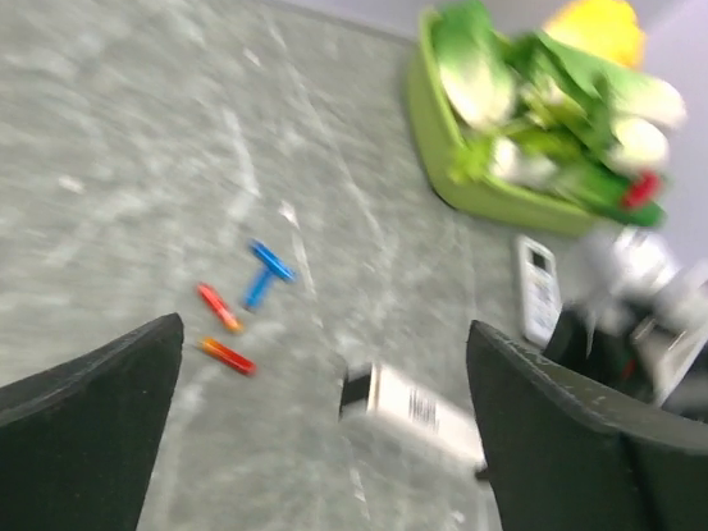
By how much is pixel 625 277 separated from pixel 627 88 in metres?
0.433

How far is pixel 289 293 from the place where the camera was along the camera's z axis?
1.381ft

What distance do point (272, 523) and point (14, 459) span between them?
0.969ft

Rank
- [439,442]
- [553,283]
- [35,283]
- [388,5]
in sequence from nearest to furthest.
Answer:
[439,442]
[35,283]
[553,283]
[388,5]

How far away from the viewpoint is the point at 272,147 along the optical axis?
48.8cm

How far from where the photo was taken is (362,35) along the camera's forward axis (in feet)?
2.173

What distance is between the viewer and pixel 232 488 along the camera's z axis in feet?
1.077

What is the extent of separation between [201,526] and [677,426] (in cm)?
30.8

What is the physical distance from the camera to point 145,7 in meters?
0.490

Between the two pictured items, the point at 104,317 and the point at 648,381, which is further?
the point at 104,317

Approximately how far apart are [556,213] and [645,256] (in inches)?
13.60

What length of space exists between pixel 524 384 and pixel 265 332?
1.018 ft

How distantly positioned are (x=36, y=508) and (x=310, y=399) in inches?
12.39

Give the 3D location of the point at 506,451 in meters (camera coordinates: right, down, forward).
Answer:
(0.035, 0.042, 0.114)

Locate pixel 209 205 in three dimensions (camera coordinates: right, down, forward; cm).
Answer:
(-12.2, -5.1, 42.1)

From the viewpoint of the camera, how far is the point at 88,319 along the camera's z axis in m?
0.332

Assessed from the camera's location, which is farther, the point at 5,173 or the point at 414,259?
the point at 414,259

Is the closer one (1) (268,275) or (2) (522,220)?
(1) (268,275)

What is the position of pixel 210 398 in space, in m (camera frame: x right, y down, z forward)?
(-0.101, 0.094, 0.348)

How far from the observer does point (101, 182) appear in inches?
15.03

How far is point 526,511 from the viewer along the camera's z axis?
0.329 feet

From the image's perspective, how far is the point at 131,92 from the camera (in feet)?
1.426

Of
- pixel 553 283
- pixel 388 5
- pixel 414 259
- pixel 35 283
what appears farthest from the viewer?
pixel 388 5
